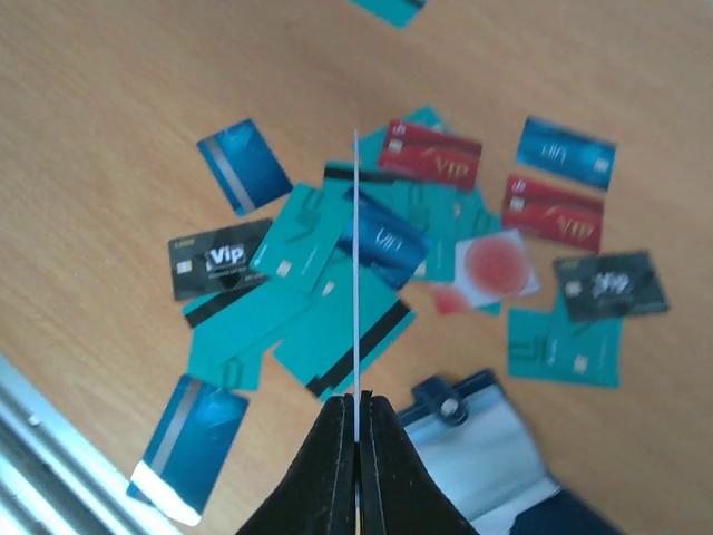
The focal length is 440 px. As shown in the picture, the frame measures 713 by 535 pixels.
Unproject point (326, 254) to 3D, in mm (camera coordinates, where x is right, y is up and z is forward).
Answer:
(-21, 8, 349)

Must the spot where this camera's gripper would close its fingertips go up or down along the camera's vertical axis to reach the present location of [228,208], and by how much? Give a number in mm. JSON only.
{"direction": "up", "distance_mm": 80}

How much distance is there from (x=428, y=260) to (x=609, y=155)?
0.662ft

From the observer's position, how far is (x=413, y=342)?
0.331 meters

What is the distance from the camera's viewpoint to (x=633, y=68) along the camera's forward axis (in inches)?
16.95

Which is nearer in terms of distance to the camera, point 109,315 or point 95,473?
point 95,473

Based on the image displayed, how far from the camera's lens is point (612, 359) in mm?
332

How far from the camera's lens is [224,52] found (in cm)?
41.7

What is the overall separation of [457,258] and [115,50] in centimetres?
37.3

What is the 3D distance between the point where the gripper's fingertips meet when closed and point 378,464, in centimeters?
3.0

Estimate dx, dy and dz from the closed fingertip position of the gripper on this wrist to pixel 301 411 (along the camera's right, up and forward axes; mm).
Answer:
(-38, -71, 216)

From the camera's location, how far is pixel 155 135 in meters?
0.383

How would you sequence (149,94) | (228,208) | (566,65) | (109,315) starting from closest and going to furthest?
1. (109,315)
2. (228,208)
3. (149,94)
4. (566,65)

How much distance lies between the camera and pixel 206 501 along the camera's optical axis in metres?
0.290

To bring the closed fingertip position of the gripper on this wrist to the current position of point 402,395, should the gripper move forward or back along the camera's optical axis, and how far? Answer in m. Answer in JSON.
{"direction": "forward", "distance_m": 0.223}

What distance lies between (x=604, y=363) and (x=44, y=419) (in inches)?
16.15

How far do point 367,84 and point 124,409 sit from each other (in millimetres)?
340

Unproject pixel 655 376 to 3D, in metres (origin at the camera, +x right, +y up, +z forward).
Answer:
(0.229, -0.085, 0.328)

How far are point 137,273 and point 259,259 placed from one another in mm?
95

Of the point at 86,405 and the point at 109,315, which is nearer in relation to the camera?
the point at 86,405

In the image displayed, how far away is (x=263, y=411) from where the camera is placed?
1.019ft

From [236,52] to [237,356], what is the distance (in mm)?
288

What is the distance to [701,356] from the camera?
335 mm

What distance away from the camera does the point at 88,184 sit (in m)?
0.365

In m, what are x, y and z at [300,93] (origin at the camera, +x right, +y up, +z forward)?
(-0.049, 0.158, 0.404)

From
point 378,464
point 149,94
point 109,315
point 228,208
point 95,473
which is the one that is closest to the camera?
point 378,464

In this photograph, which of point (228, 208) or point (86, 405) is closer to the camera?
point (86, 405)
